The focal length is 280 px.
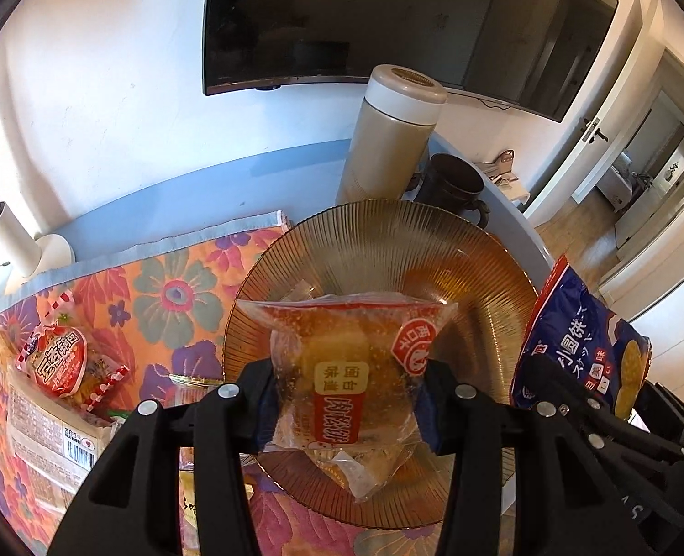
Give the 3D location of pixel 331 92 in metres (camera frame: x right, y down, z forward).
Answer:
(-0.017, -0.281, 0.362)

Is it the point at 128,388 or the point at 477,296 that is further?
the point at 477,296

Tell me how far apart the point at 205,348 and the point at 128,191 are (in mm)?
274

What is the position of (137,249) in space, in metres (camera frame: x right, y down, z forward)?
(-0.237, -0.031, 0.262)

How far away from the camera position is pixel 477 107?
54.7cm

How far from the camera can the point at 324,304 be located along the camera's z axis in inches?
3.41

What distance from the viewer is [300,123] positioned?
0.389 meters

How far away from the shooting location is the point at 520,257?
338 millimetres

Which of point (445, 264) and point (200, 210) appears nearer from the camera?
point (445, 264)

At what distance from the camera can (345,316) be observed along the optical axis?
8.5cm

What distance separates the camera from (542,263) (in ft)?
1.019

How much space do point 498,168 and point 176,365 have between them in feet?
3.205

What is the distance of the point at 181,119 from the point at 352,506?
0.438 m

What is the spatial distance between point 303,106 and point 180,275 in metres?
0.294

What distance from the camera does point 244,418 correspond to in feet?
0.230

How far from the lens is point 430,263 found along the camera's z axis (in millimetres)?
289

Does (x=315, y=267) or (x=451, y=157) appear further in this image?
(x=451, y=157)

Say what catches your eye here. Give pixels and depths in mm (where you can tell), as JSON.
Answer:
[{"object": "clear snack packet", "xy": [346, 364]}, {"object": "floral cloth", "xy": [172, 296], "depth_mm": 249}, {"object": "table", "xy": [180, 202], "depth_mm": 321}, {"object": "dark cup", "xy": [450, 181], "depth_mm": 309}, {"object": "beige flask", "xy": [391, 135], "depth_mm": 216}, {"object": "plate", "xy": [438, 250], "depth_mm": 280}]
